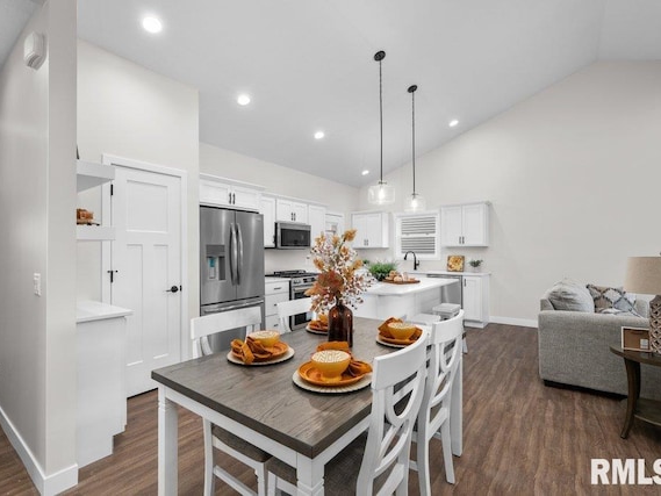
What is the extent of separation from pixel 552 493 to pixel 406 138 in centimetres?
537

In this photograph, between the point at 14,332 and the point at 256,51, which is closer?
the point at 14,332

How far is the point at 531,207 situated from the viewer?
5.68 m

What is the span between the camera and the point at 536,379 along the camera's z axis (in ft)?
11.1

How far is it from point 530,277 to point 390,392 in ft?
18.2

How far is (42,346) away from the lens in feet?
5.90

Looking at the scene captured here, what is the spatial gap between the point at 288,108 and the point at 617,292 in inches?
181

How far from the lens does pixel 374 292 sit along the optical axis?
3.25 m

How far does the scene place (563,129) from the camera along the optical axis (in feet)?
17.9

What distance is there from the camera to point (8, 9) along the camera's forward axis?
6.81ft

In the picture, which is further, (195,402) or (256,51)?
(256,51)

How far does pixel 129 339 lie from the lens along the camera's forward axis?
2.97 meters

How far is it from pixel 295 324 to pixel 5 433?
3.10 meters

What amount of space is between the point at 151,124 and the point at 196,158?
0.53 m

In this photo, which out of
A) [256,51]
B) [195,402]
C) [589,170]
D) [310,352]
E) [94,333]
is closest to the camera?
[195,402]

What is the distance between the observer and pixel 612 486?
1.86 meters

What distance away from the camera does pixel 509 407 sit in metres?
2.79

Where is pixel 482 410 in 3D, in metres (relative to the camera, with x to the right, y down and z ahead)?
(1.25, 1.34, 2.74)

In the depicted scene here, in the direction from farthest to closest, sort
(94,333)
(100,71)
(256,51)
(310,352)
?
(256,51) → (100,71) → (94,333) → (310,352)

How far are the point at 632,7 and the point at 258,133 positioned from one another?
4.70m

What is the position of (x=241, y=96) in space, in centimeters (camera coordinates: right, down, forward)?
(-105, -178, 393)

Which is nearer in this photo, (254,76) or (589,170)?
(254,76)

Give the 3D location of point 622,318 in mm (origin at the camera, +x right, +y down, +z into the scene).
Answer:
(2472, 602, 2837)
